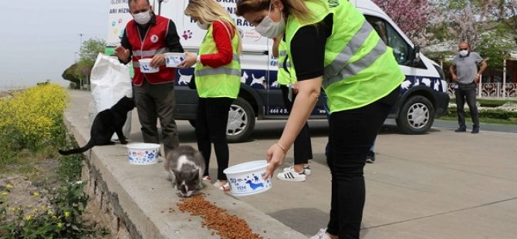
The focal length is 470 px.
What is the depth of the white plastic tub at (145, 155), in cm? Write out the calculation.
Endpoints: (127, 152), (159, 152)
Real size ≈ 28.7 cm
Apparent size = 159 − 127 = 32 px
Distance from the camera = focal length × real size / apparent size = 470 × 28.7 / 32 = 421.5 cm
